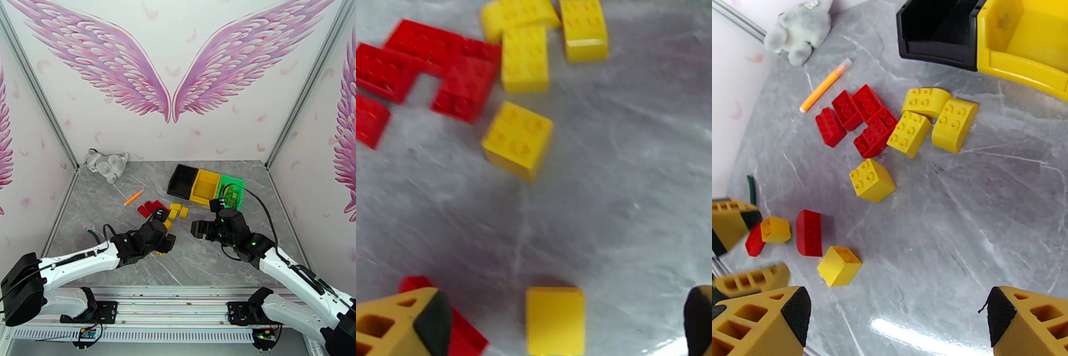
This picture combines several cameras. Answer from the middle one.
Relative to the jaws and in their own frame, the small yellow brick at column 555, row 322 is 0.4 inches to the left, 3.1 inches down and 1.7 inches forward.
